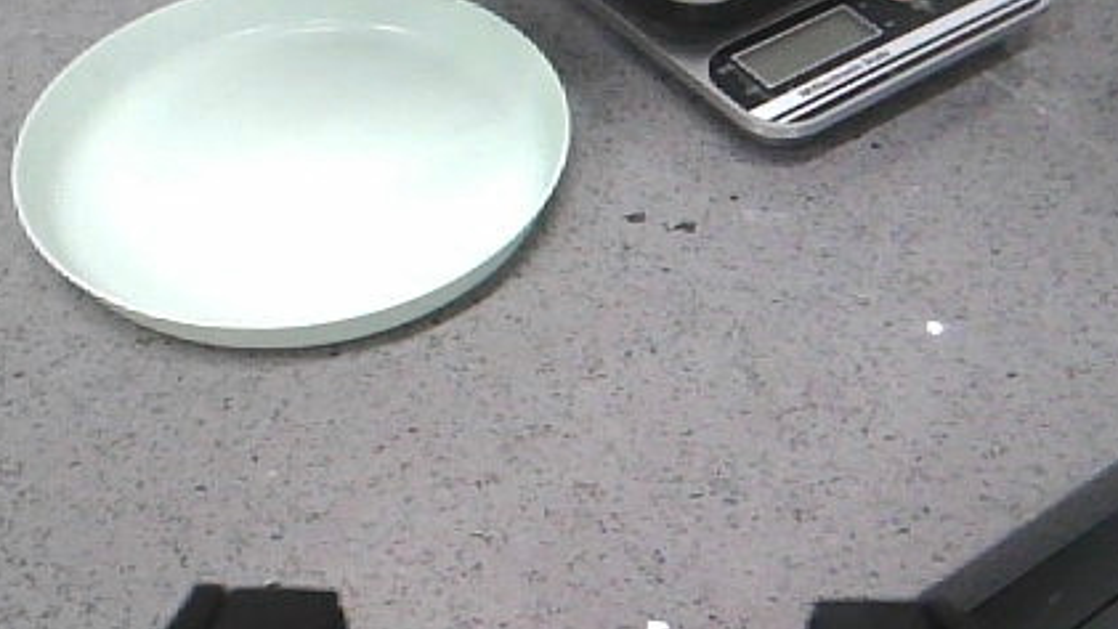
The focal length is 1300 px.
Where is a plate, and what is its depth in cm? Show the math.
Position in the image: (290, 160)
Opposite edges: (14, 161), (564, 161)
Size in the image = 564 - 14 = 550 px
Physical size ~ 18.0 cm
Distance = focal length * physical size / size in the image = 1300 * 18.0 / 550 = 42.5 cm
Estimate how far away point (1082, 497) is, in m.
0.372
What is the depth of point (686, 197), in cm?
44.7
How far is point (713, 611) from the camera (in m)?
0.342
